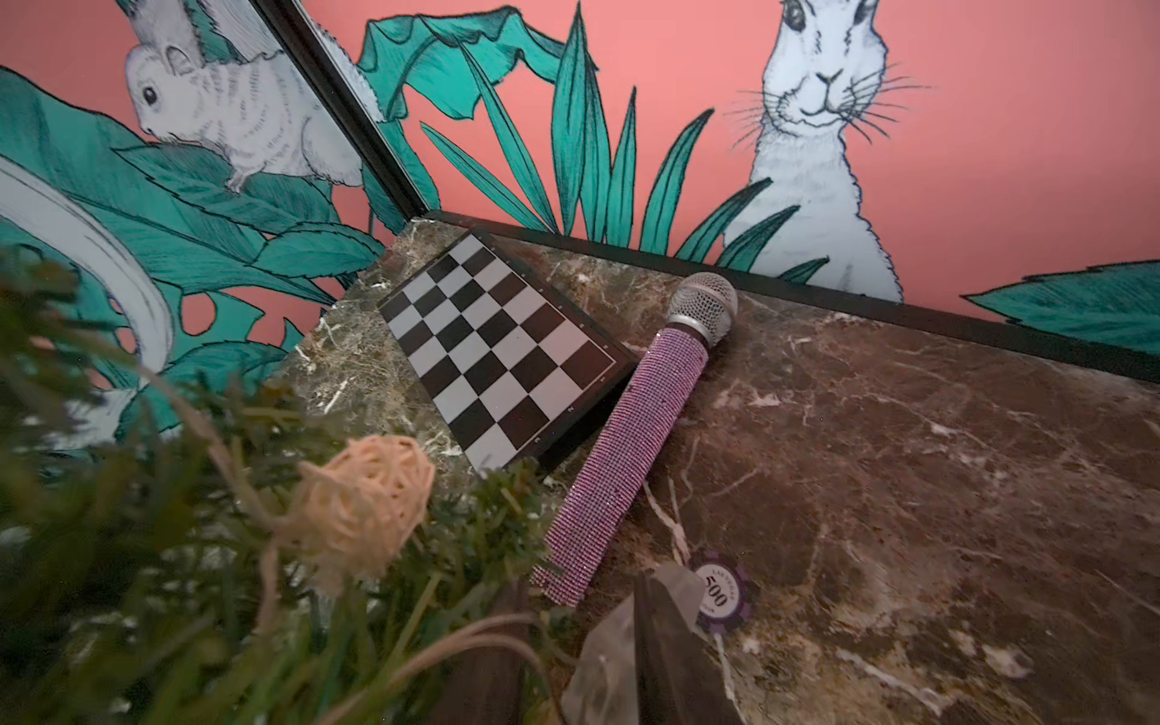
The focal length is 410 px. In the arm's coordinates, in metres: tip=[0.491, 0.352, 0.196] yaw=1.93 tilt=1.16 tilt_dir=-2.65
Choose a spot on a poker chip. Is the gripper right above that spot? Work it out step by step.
Poker chip: at (727, 605)
Going straight down, the gripper lands at: (666, 675)
Error right in the picture ~ 0.039 m
Error up in the picture ~ 0.029 m
Picture right, in the arm's axes = (cos(yaw), sin(yaw)) = (cos(1.93), sin(1.93)) = (-0.352, 0.936)
Picture up, in the arm's axes = (-sin(yaw), cos(yaw)) = (-0.936, -0.352)
Move = error right * picture right + error up * picture up = 0.039 * (-0.352, 0.936) + 0.029 * (-0.936, -0.352) = (-0.041, 0.026) m
New position = tip + move = (0.491, 0.352) + (-0.041, 0.026) = (0.450, 0.378) m
Distance to move = sqrt((-0.041)**2 + 0.026**2) = 0.049 m
Lined up (within 0.02 m)? 0.049 >= 0.02, so no
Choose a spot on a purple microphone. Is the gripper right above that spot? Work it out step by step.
Purple microphone: at (702, 306)
Going straight down, the gripper lands at: (666, 675)
Error right in the picture ~ 0.059 m
Error up in the picture ~ 0.197 m
Picture right, in the arm's axes = (cos(yaw), sin(yaw)) = (cos(1.93), sin(1.93)) = (-0.352, 0.936)
Picture up, in the arm's axes = (-sin(yaw), cos(yaw)) = (-0.936, -0.352)
Move = error right * picture right + error up * picture up = 0.059 * (-0.352, 0.936) + 0.197 * (-0.936, -0.352) = (-0.205, -0.014) m
New position = tip + move = (0.491, 0.352) + (-0.205, -0.014) = (0.286, 0.338) m
Distance to move = sqrt((-0.205)**2 + (-0.014)**2) = 0.205 m
Lined up (within 0.02 m)? 0.205 >= 0.02, so no
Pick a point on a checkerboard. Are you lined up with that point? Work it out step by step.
Checkerboard: at (513, 360)
Going straight down, the gripper lands at: (666, 675)
Error right in the picture ~ -0.095 m
Error up in the picture ~ 0.201 m
Picture right, in the arm's axes = (cos(yaw), sin(yaw)) = (cos(1.93), sin(1.93)) = (-0.352, 0.936)
Picture up, in the arm's axes = (-sin(yaw), cos(yaw)) = (-0.936, -0.352)
Move = error right * picture right + error up * picture up = -0.095 * (-0.352, 0.936) + 0.201 * (-0.936, -0.352) = (-0.155, -0.160) m
New position = tip + move = (0.491, 0.352) + (-0.155, -0.160) = (0.336, 0.192) m
Distance to move = sqrt((-0.155)**2 + (-0.160)**2) = 0.223 m
Lined up (within 0.02 m)? 0.223 >= 0.02, so no
